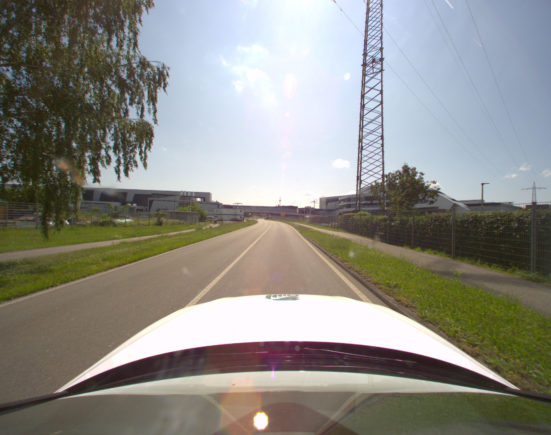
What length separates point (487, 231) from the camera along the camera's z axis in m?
7.13

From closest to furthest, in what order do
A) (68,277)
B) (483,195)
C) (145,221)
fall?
(68,277) → (483,195) → (145,221)

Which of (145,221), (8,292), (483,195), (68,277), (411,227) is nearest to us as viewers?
(8,292)

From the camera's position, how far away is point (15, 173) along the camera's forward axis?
7.21m

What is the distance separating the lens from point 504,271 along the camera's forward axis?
5.81 metres

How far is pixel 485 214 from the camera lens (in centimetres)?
733

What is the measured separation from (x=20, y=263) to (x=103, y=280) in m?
4.46

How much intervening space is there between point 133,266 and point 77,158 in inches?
247

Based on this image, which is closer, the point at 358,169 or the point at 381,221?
the point at 381,221

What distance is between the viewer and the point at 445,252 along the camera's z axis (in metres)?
8.27

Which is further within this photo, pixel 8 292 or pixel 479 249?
pixel 479 249

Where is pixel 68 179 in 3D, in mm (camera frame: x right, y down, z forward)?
(-8903, -1548, 8708)

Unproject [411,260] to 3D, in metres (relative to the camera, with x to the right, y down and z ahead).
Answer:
(4.58, 1.52, 7.13)

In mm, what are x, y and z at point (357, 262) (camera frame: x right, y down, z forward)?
(2366, 1386, 6271)

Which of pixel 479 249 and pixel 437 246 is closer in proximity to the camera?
pixel 479 249

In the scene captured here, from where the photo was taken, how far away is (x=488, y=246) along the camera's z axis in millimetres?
7116

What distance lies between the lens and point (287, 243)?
470 inches

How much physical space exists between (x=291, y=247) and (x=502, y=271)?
7431 mm

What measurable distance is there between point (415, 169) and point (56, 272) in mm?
18494

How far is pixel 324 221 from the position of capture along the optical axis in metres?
38.6

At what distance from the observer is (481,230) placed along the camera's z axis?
7.37 m

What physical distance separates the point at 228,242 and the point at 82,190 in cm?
707

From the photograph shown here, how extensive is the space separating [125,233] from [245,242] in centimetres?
1697
